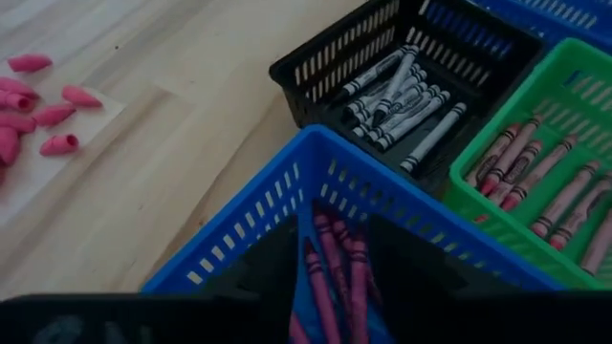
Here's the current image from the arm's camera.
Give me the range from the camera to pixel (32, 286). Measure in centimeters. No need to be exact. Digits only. 17
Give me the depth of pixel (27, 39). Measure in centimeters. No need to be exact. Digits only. 25
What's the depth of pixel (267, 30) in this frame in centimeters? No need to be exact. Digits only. 27
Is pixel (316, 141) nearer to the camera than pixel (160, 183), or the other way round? pixel (316, 141)
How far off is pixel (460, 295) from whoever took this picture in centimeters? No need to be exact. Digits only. 6
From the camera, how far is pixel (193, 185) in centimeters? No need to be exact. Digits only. 20
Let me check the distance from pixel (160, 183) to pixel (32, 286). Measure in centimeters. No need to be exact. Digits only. 8
